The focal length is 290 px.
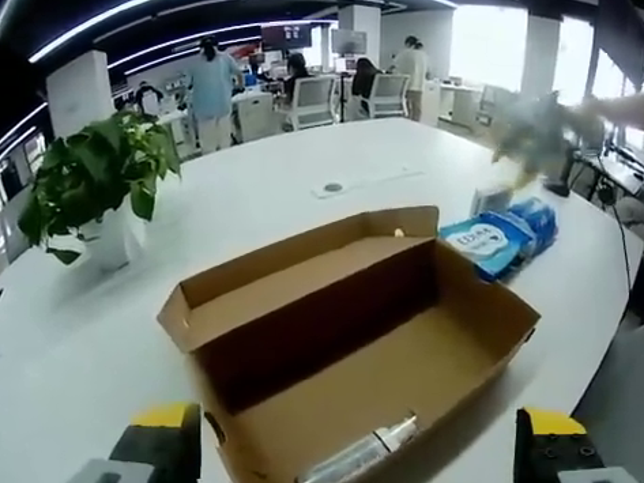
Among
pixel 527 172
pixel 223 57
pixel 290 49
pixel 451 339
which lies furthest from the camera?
pixel 290 49

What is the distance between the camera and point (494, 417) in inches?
8.32

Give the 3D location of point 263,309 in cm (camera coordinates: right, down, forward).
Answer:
(-5.5, 6.2, 25.6)

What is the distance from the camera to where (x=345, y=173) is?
70.3 cm

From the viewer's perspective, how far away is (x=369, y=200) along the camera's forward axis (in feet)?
1.898

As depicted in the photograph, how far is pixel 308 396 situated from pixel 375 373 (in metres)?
0.075

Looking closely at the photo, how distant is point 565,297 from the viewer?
32.2 cm

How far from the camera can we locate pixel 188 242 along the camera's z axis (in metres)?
0.519

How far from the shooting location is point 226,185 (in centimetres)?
71.8

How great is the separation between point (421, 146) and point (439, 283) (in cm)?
69.2

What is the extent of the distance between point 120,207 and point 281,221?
12.48 inches

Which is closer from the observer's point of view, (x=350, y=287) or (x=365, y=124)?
(x=350, y=287)

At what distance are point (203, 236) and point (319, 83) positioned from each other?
2.341 m

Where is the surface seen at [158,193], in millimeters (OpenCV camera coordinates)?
(-493, -155, 758)

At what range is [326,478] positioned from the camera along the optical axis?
0.169 m

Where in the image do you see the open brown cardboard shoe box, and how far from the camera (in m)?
(351, 346), 0.306 m

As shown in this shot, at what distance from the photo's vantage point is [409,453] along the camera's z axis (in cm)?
20.1

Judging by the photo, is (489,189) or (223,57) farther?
(223,57)
